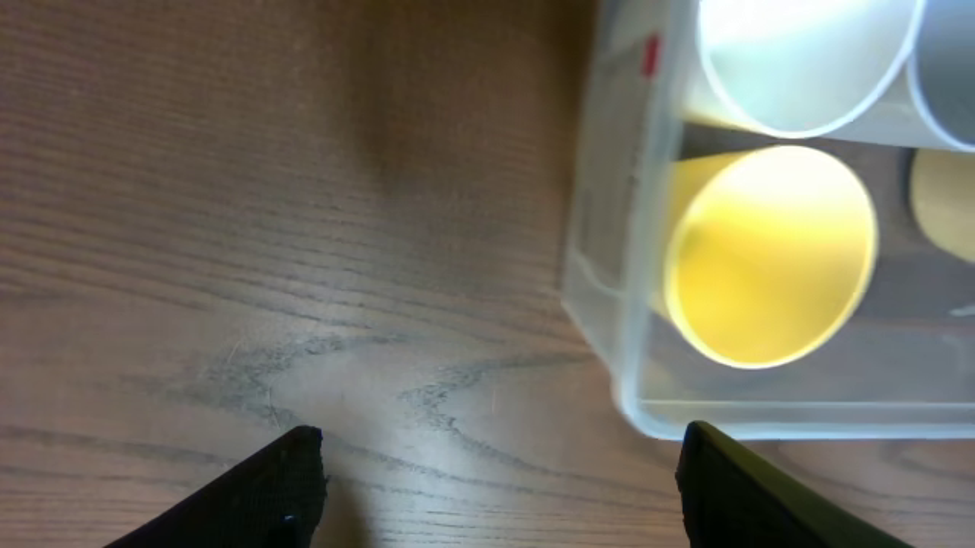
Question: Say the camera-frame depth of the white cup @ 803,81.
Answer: approximately 16 centimetres

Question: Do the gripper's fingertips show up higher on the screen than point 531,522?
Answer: yes

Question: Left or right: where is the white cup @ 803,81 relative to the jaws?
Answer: right

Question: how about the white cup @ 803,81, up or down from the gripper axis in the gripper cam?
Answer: up

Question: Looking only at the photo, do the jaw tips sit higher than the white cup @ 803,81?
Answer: no

